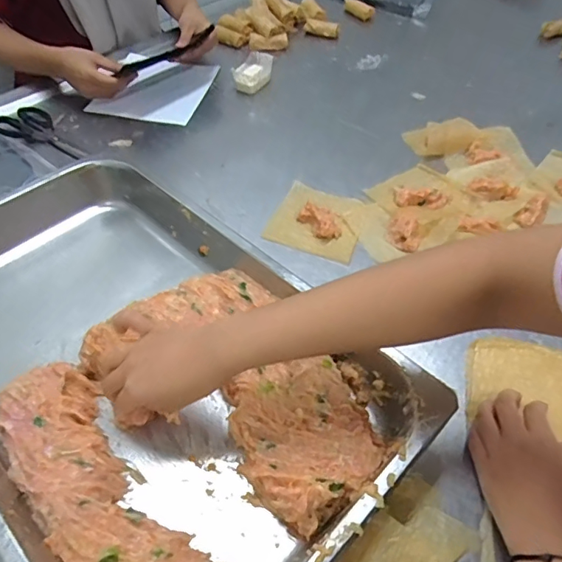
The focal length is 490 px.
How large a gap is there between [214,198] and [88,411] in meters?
0.331

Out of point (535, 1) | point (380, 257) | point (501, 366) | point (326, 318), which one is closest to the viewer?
point (326, 318)

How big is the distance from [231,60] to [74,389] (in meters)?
0.676

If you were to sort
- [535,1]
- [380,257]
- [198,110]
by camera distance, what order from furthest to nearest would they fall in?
[535,1] > [198,110] > [380,257]

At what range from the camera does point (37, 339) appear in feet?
1.835

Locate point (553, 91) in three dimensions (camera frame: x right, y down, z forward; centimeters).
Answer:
(47.4, -32.9, 85.0)

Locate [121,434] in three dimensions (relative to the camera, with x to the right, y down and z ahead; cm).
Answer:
(-14.7, 14.2, 45.0)

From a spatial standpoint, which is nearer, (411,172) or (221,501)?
(221,501)

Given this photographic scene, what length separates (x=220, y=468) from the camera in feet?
1.421

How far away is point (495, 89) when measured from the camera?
83.9 centimetres

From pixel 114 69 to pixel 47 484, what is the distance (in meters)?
0.631

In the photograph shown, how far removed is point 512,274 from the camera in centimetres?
31.0

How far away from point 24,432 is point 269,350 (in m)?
0.233

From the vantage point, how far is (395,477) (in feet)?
1.198

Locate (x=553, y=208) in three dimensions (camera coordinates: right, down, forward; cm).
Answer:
(36.5, -9.7, 65.5)

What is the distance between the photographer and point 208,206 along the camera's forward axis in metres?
0.660

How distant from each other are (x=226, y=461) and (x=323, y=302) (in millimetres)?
181

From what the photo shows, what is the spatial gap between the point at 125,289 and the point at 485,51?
2.643ft

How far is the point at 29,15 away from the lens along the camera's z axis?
0.800m

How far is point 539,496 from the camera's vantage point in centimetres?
36.1

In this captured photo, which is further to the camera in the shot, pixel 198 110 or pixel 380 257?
pixel 198 110

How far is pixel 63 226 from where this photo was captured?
0.620 metres

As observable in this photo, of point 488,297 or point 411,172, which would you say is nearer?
point 488,297
